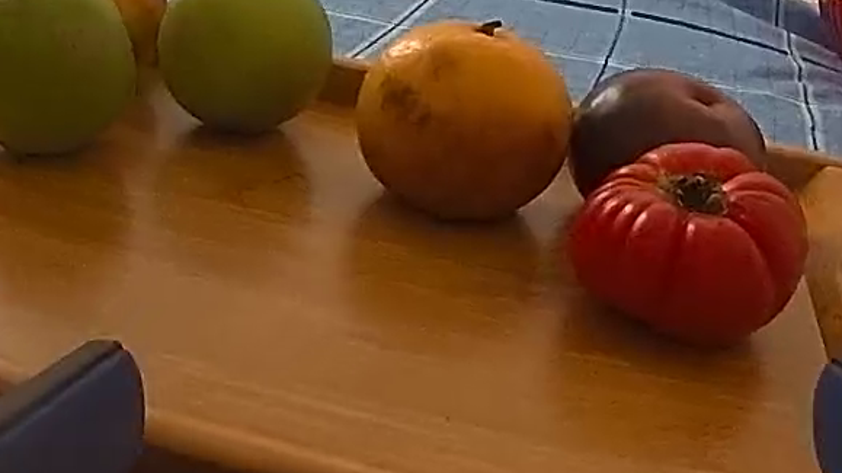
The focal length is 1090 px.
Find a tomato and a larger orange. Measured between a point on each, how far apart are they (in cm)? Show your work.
Tomato: at (700, 245), depth ≈ 26.6 cm
Larger orange: at (466, 114), depth ≈ 31.1 cm
Gap in the image plane ≈ 6.7 cm
Depth gap = 31.1 - 26.6 = 4.5 cm
Total distance = √(gap in the image plane² + depth gap²) = √(6.7² + 4.5²) = 8.1 cm
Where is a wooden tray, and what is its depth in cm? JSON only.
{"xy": [393, 383], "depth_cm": 24.3}
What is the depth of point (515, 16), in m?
0.613
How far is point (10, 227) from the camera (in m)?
0.279
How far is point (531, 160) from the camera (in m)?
0.319
